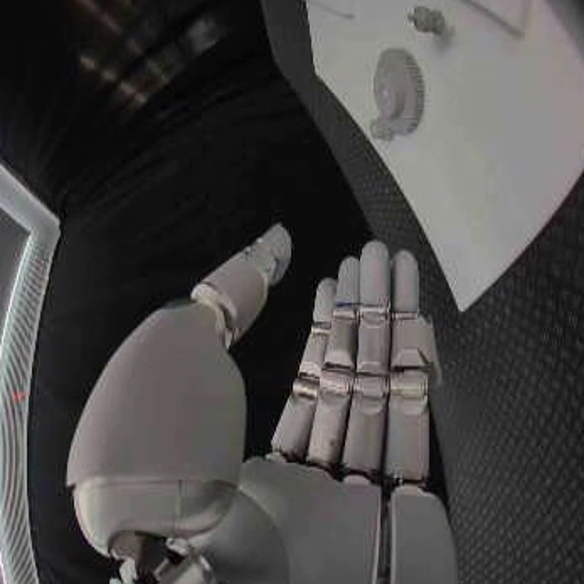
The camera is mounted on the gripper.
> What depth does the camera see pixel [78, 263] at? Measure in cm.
114.2 centimeters
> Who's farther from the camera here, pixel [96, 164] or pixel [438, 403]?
Pixel [96, 164]
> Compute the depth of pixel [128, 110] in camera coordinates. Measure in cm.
101.9 centimeters
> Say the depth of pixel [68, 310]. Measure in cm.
109.0 centimeters
